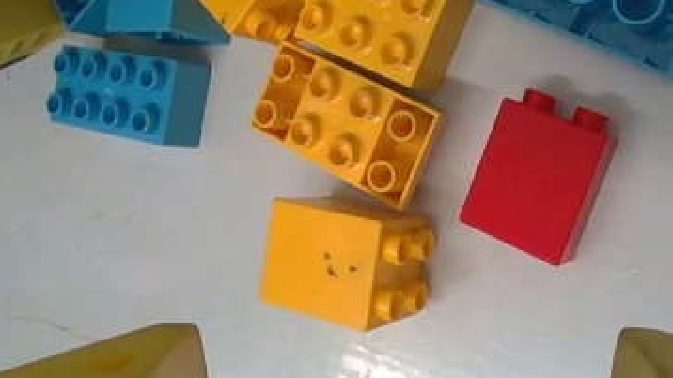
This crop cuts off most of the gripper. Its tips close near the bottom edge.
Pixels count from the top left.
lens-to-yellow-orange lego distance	21.0 cm.
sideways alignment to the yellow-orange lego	1.7 cm left.
